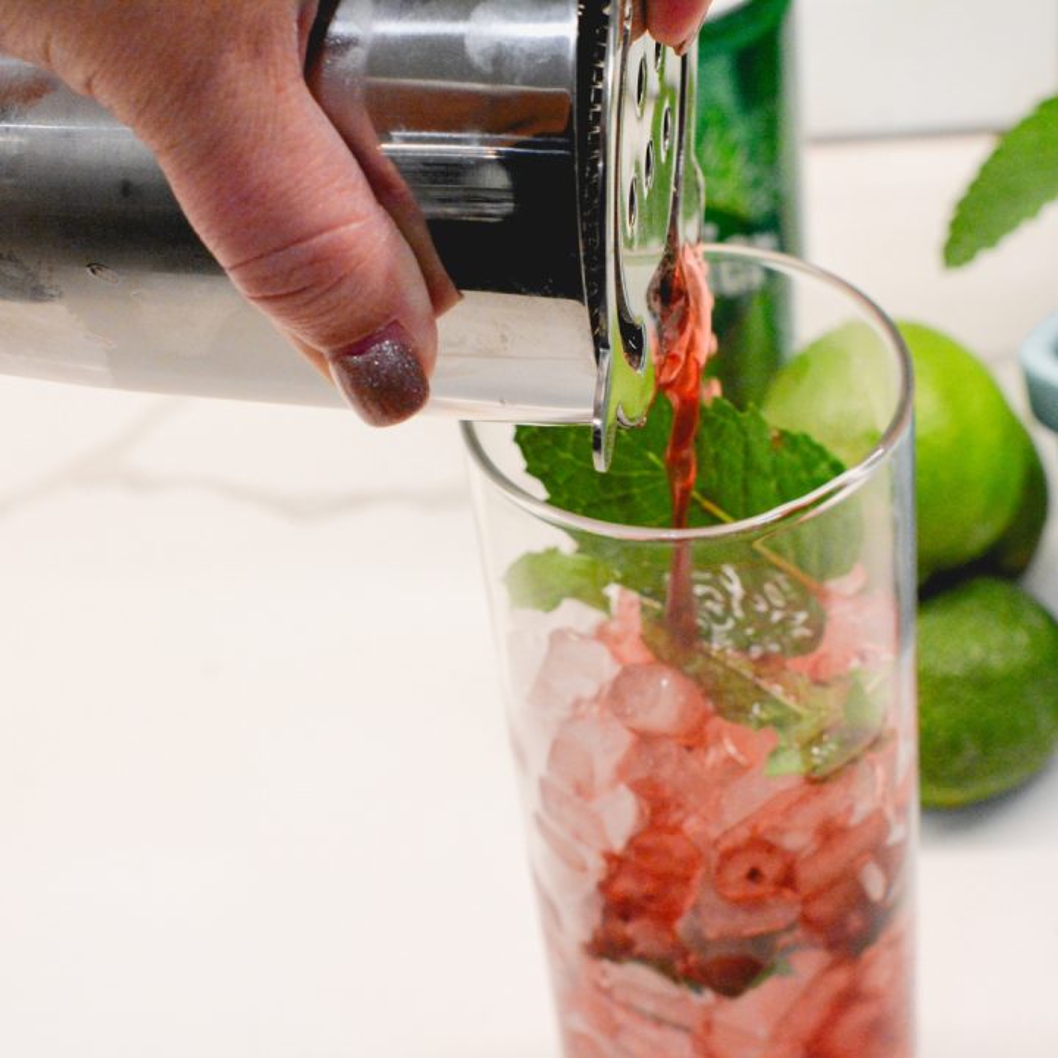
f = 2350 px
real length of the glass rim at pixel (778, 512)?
~55 millimeters.

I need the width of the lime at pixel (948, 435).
~54 millimeters.

